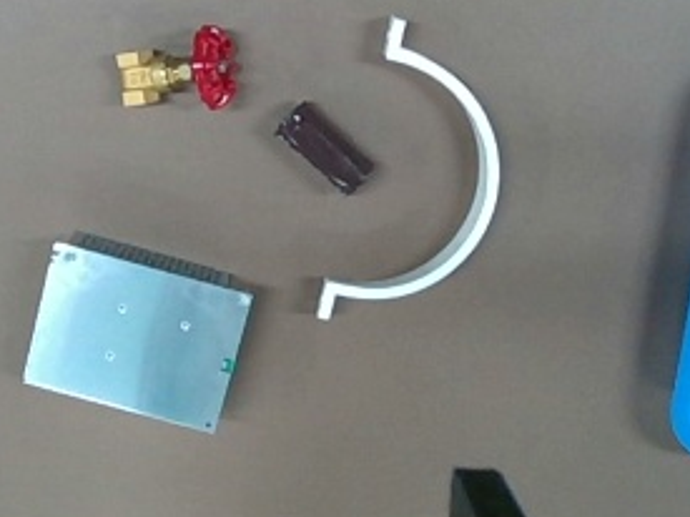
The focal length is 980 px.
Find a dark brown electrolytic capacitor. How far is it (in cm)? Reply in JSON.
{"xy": [307, 131], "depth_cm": 61.5}
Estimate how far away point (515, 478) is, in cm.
66.3
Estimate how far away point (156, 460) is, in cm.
67.4
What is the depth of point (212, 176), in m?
0.64
